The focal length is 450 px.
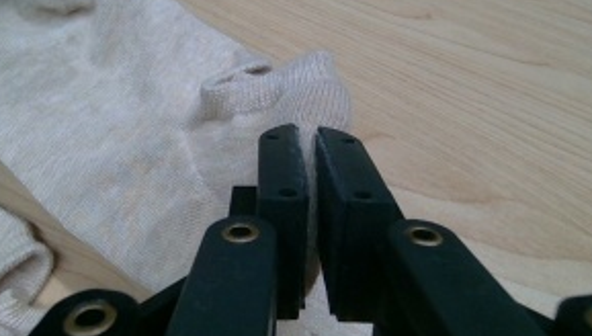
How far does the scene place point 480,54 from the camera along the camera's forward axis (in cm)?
23.3

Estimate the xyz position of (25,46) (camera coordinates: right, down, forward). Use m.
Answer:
(-0.094, -0.042, 0.147)

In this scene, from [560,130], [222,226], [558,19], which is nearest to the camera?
[222,226]

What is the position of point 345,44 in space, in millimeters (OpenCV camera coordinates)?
(24, -63, 225)

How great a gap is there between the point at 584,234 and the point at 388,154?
0.256 ft

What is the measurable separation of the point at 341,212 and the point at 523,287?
0.369 feet

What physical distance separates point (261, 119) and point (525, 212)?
0.394ft

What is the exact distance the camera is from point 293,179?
0.266 feet

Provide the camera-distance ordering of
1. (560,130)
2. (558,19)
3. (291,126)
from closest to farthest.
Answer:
1. (291,126)
2. (560,130)
3. (558,19)

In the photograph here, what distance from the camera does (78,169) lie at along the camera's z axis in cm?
12.8

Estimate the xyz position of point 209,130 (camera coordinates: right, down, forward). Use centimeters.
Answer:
(-2.3, -1.0, 11.9)

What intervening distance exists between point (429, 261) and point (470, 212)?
0.119 meters

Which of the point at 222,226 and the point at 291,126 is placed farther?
the point at 291,126

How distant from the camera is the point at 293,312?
0.079m

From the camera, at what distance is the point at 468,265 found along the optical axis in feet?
0.212

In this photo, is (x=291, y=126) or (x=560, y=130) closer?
(x=291, y=126)

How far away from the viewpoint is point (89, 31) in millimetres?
154

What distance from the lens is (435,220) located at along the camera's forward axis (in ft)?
0.558

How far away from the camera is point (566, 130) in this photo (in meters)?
0.207

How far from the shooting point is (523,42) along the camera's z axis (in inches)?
9.59

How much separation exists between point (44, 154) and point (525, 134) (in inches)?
7.57

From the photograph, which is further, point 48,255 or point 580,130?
point 580,130

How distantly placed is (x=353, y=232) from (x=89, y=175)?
87 mm
